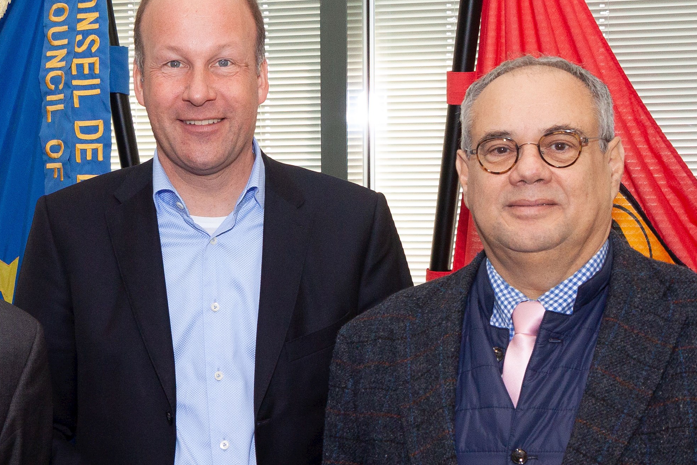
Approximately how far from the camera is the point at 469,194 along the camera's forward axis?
5.01 feet

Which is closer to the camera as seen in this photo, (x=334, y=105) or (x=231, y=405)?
(x=231, y=405)

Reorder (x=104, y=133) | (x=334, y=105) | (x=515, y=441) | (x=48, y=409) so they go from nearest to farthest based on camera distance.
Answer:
(x=515, y=441)
(x=48, y=409)
(x=104, y=133)
(x=334, y=105)

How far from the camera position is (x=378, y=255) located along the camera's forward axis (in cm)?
189

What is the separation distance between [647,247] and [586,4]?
2.59 ft

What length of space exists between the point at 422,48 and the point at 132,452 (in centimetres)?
185

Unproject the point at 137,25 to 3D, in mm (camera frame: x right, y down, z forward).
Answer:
(-397, -388, 1880)

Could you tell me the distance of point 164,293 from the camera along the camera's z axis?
5.74 feet

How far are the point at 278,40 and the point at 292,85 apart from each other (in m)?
0.15

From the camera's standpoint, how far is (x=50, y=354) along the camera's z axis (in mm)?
1756

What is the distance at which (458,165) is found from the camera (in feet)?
5.25

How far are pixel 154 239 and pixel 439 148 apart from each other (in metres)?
1.54

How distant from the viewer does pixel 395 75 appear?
10.4 feet

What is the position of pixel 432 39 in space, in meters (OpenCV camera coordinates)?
(0.25, -0.59, 3.16)

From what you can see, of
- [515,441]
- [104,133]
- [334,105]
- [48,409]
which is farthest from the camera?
[334,105]

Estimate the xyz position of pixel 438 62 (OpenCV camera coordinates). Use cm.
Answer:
(27, -52, 316)

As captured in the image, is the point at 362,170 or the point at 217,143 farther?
the point at 362,170

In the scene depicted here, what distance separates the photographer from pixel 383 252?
191 cm

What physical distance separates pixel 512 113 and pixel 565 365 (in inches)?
14.4

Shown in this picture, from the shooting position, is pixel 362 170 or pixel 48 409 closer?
pixel 48 409

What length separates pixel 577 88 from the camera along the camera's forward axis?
4.97 feet

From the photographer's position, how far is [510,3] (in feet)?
8.49

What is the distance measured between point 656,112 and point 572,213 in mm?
1773
